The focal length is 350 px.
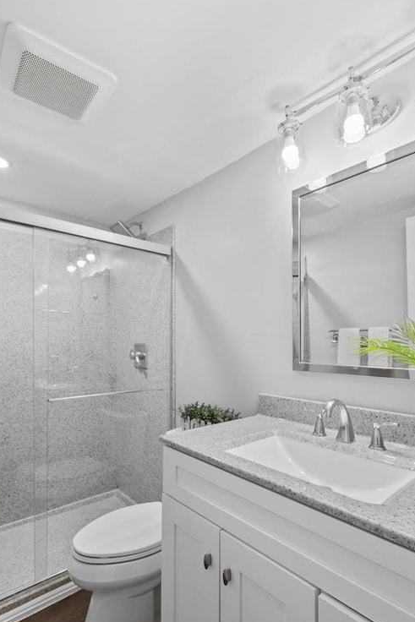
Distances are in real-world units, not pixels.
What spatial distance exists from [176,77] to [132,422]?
1.82m

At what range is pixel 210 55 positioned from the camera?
1.23 metres

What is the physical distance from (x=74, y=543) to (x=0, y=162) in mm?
1932

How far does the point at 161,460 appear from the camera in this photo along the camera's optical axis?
2.09 metres

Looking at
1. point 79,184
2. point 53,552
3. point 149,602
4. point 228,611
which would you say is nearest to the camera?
point 228,611

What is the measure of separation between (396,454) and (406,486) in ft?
0.85

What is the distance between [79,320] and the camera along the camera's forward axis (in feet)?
6.58

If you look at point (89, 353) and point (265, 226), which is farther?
point (89, 353)

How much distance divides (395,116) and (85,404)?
200 cm

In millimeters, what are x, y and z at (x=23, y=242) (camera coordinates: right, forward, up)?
(-989, 1945, 356)

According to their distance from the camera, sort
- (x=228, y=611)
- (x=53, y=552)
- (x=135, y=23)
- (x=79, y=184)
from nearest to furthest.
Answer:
1. (x=228, y=611)
2. (x=135, y=23)
3. (x=53, y=552)
4. (x=79, y=184)

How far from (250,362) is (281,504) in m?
0.92

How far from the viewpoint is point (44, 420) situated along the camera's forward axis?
1.93m

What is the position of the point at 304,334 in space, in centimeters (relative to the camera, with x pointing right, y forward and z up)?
(41, 145, -10)

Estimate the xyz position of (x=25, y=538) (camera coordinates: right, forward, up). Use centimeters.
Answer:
(-107, 199, -135)

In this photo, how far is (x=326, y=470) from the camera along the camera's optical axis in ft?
3.56

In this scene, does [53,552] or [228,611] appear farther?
[53,552]

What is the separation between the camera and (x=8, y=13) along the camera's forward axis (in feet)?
3.59

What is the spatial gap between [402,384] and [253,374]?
693 millimetres

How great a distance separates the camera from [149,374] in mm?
2232

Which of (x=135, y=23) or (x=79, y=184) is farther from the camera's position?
(x=79, y=184)

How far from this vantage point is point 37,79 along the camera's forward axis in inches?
52.0

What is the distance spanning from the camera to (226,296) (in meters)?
1.87
